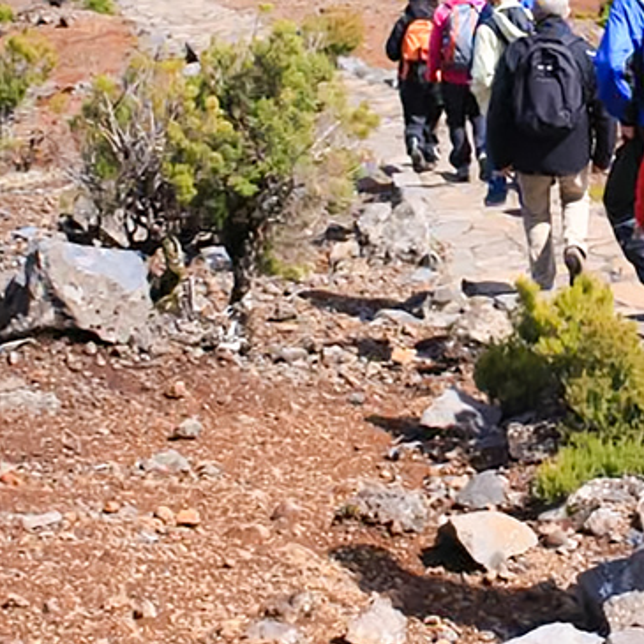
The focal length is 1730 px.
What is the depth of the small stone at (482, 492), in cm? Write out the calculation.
Opposite edges: (457, 492), (510, 492)
Physical span ~ 19.7 cm
Span in the image = 510 - 457 = 53 px
Distance from the camera = focal length * physical span / span in the image = 1730 * 19.7 / 53 = 643.0 cm
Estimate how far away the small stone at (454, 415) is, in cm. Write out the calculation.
Opposite edges: (426, 407), (498, 421)
Physical span ~ 30.4 cm
Span in the image = sqrt((498 - 426)**2 + (421 - 407)**2) = 73 px
Distance from the camera = focal length * physical span / span in the image = 1730 * 30.4 / 73 = 720.4 cm
